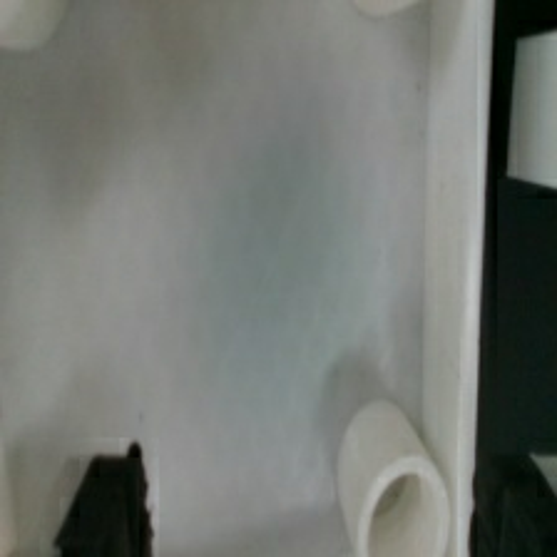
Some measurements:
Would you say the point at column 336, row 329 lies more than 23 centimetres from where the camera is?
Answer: Nope
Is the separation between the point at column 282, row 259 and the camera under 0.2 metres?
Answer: Yep
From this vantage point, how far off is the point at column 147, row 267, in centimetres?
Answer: 13.6 centimetres
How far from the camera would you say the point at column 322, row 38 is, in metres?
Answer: 0.136 metres
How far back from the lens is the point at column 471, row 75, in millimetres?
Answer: 122 millimetres
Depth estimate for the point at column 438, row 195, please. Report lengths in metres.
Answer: 0.141 metres
